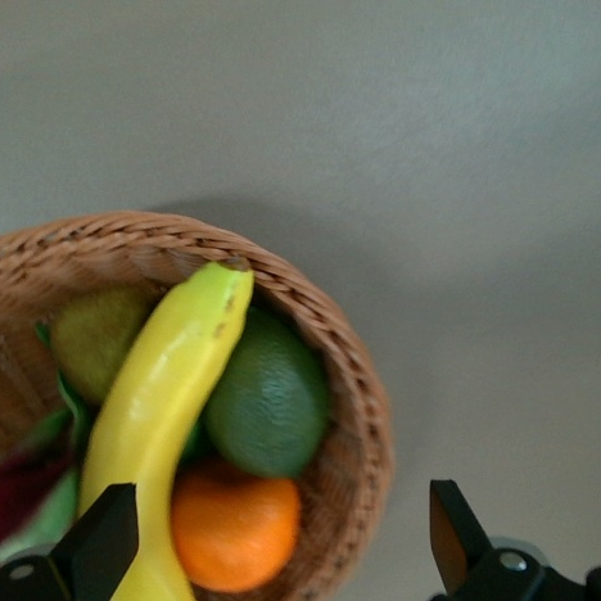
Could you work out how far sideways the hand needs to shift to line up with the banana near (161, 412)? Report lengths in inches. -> 2.3 in left, approximately.
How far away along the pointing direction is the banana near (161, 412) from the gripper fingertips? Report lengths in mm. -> 57 mm or so.
